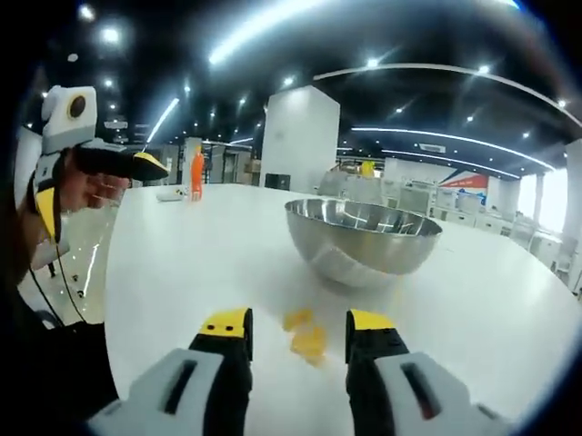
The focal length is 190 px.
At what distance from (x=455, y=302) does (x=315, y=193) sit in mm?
2830

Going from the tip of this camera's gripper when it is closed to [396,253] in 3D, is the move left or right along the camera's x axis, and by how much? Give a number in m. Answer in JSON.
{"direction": "right", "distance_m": 0.071}

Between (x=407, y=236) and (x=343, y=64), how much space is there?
330.7 centimetres

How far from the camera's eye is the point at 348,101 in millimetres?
3482

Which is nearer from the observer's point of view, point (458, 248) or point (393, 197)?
point (458, 248)

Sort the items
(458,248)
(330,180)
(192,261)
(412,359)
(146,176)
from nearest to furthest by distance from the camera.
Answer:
1. (412,359)
2. (146,176)
3. (192,261)
4. (458,248)
5. (330,180)

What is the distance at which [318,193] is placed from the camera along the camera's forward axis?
2687 mm

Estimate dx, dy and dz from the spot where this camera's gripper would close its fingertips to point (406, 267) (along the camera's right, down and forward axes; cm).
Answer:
(9.1, -1.0, 3.1)

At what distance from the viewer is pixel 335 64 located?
2.292 metres

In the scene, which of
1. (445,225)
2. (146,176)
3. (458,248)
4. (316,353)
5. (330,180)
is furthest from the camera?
(330,180)

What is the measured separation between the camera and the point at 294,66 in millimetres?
2463

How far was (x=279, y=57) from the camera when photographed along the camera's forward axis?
2222mm

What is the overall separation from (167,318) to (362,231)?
0.199 m

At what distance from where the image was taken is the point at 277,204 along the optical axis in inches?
33.20

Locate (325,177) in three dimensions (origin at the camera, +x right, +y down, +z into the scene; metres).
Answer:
(0.360, -0.596, 2.633)

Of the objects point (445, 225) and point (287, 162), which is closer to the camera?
point (445, 225)

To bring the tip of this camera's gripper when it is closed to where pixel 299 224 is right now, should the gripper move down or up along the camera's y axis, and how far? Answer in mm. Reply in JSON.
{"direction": "up", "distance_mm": 51}

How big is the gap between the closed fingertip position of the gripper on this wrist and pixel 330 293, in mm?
108

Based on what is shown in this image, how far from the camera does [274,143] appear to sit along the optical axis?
331.2 centimetres

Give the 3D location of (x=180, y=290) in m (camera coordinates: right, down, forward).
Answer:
(-0.141, 0.084, 0.185)

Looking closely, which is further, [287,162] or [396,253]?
[287,162]

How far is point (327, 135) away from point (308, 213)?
347.7 centimetres

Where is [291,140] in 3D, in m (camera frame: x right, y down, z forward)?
(-0.135, -1.361, 3.079)

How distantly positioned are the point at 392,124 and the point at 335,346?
5379mm

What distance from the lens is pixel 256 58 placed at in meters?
2.220

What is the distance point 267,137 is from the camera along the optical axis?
3407 mm

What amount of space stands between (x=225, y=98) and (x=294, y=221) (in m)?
4.726
